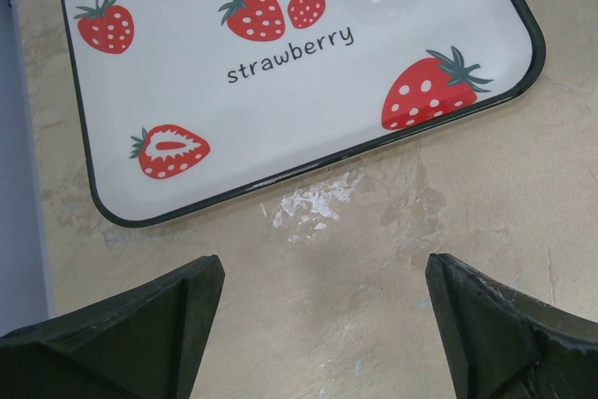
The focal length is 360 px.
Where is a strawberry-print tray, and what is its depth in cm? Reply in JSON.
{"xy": [239, 91], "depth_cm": 28.8}
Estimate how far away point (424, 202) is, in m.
0.256
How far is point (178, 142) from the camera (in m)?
0.285
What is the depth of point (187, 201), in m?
0.272
